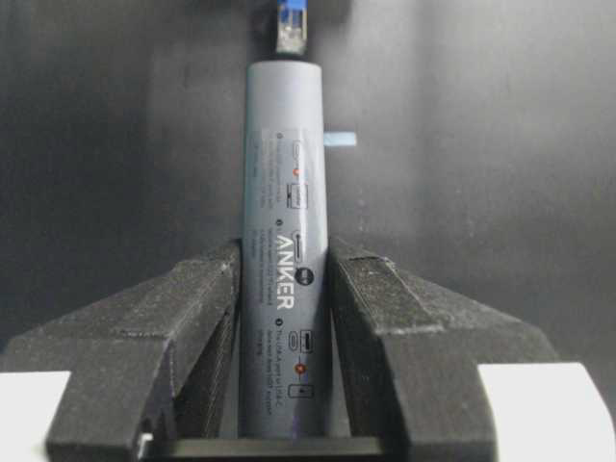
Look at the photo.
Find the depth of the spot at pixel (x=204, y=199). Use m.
about 0.273 meters

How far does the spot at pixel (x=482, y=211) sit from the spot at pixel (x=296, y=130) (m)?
about 0.151 meters

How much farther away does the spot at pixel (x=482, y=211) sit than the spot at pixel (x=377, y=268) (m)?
about 0.153 meters

